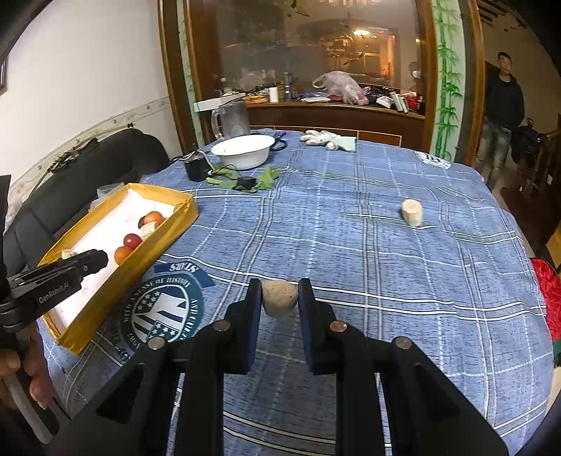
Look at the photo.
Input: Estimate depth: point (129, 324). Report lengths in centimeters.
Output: 20 centimeters
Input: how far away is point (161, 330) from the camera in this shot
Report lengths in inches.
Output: 8 inches
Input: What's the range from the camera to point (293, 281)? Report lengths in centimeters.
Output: 24 centimeters
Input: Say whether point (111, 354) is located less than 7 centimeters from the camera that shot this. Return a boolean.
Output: false
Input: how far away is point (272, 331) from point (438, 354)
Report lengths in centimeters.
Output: 17 centimeters
